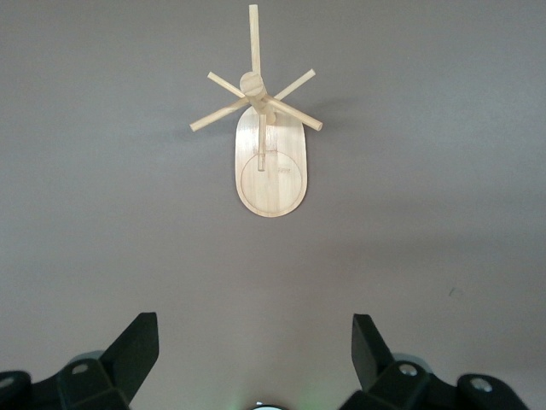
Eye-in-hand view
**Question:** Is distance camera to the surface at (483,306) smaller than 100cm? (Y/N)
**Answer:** Y.

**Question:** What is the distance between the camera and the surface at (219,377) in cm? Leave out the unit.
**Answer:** 70.6

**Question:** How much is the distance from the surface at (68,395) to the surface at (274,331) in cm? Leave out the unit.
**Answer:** 63.0

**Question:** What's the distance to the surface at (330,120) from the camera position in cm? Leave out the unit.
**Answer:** 62.5

